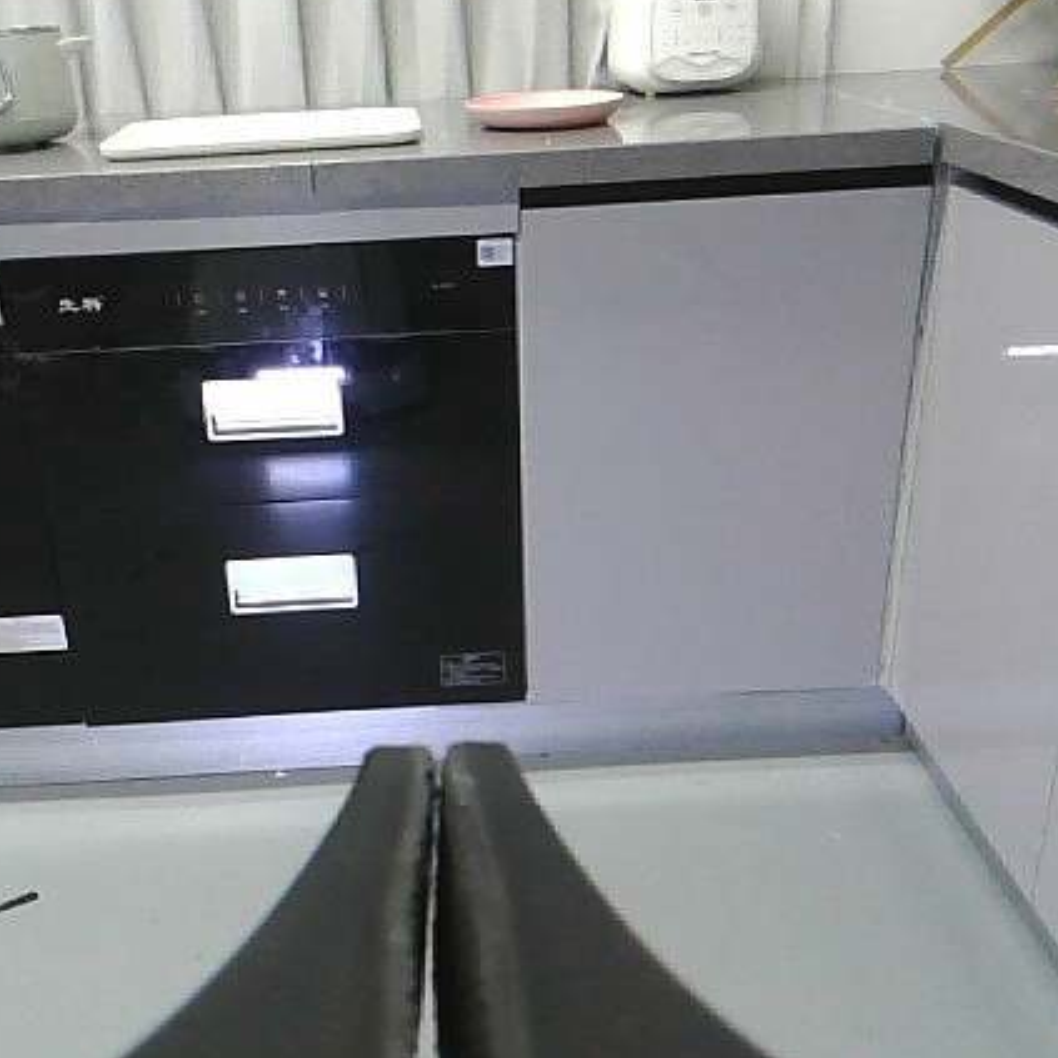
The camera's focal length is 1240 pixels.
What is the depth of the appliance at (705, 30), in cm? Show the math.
True size: about 20.9 cm
Endpoints: (609, 30), (759, 30)
Size in the image = 759 - 609 = 150 px
Depth = focal length * true size / size in the image = 1240 * 20.9 / 150 = 172.8 cm
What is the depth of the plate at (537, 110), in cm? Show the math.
True size: about 17.2 cm
Endpoints: (471, 110), (611, 110)
Size in the image = 611 - 471 = 140 px
Depth = focal length * true size / size in the image = 1240 * 17.2 / 140 = 152.3 cm
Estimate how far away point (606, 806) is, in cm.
160.0
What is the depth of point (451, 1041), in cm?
10.3
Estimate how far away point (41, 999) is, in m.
1.344
